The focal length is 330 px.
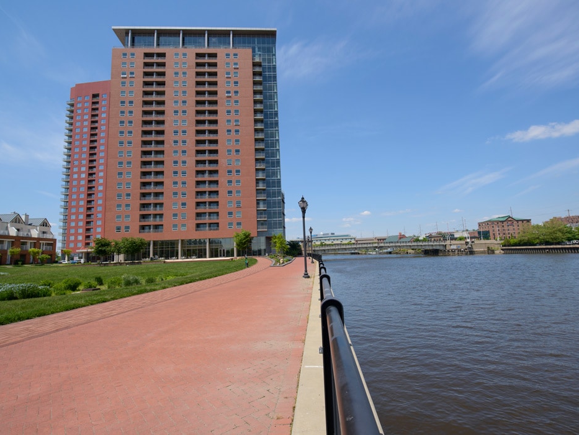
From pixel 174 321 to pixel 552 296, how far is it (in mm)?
17714

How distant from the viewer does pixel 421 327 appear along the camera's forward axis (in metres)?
10.2

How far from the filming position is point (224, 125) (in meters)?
67.5

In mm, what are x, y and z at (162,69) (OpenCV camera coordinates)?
(-26641, -30914, 67593)

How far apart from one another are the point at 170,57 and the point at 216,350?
75.6m

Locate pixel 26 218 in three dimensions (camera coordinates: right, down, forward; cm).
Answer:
(-6336, 21, 7753)

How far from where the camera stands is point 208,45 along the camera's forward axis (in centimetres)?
7409

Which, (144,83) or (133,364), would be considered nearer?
(133,364)

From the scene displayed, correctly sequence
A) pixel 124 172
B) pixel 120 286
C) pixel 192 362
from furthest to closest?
1. pixel 124 172
2. pixel 120 286
3. pixel 192 362

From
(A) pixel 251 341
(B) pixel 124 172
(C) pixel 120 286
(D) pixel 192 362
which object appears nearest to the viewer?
(D) pixel 192 362

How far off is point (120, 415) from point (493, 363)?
24.3 feet

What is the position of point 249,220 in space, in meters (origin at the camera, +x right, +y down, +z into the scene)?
(-8.07, 0.68, 65.45)

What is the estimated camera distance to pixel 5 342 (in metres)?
7.60

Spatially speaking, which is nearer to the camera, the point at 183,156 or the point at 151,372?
the point at 151,372

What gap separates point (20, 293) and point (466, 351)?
18230 mm

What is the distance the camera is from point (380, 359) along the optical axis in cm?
744

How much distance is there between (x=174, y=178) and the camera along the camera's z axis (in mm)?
65273

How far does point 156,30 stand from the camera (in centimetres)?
7074

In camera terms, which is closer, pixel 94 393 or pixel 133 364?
pixel 94 393

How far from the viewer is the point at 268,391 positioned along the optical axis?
14.9ft

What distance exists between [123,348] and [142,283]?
607 inches

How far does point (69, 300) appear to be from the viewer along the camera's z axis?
13.1 m

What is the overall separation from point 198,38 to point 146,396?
83.5m
